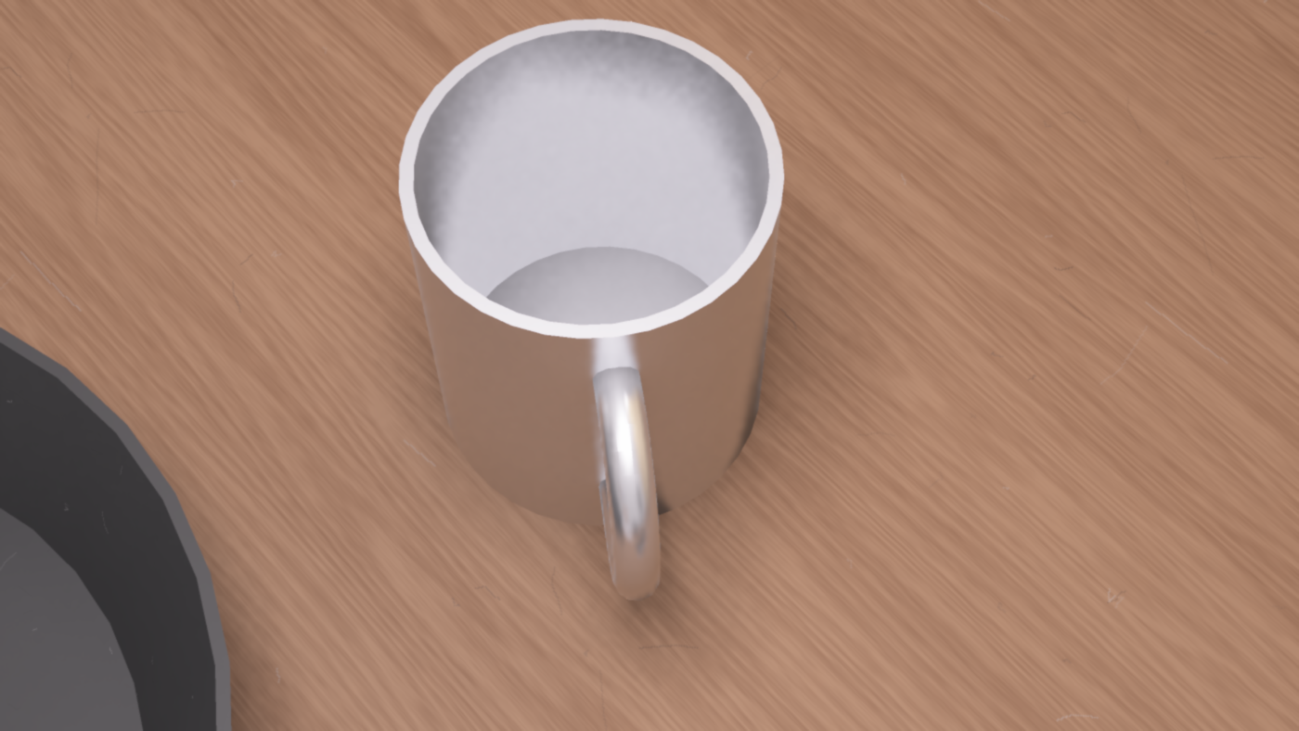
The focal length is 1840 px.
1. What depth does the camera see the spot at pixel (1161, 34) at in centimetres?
about 52 cm
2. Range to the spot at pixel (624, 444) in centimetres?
about 37 cm
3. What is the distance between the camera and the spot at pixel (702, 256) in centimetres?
about 46 cm
